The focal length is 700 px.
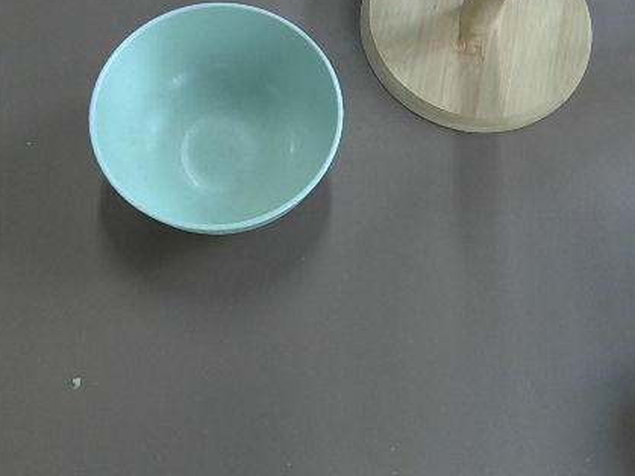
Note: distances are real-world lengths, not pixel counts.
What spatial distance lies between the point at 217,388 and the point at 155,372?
1.39 inches

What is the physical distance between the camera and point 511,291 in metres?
0.40

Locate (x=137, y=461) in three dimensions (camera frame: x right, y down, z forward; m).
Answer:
(-0.095, 0.117, 0.376)

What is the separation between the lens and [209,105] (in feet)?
1.37

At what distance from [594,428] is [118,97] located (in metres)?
0.32

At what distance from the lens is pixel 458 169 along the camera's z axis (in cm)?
42.4

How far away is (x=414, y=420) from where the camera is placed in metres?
0.38

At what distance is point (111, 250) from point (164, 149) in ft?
0.22

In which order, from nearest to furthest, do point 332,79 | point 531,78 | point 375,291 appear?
point 332,79 < point 375,291 < point 531,78

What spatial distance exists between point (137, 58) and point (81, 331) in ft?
0.51

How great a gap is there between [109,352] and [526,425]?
23.1cm

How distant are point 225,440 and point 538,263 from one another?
0.20 meters

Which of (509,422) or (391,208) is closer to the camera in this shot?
(509,422)

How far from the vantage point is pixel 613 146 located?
0.43m

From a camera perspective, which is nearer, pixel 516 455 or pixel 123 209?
pixel 516 455

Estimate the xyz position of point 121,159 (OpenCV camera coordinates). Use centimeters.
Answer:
(-10.5, -4.2, 37.8)

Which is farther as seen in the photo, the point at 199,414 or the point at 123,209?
the point at 123,209

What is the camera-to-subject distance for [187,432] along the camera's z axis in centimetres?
38.1

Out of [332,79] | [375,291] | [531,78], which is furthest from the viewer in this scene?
[531,78]

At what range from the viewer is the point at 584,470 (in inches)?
14.90

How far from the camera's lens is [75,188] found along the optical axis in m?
0.42

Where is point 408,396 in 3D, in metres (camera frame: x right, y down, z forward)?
(0.050, 0.087, 0.388)

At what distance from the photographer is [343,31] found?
17.65 inches
